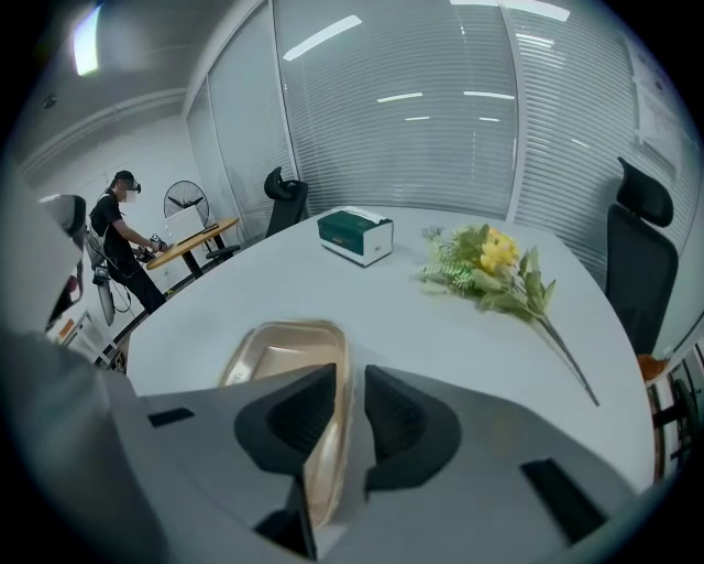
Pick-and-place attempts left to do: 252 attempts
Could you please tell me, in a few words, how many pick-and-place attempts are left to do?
252 attempts left
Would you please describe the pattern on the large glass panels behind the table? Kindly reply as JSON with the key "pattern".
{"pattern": "horizontal stripes from the blinds"}
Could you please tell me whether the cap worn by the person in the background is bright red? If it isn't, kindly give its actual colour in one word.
Black
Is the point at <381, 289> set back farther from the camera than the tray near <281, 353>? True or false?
True
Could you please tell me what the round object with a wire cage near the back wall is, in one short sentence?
It is a fan.
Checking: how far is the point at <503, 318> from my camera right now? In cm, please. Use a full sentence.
From the viewpoint of this photo, the point at <503, 318> is 17.9 cm away.
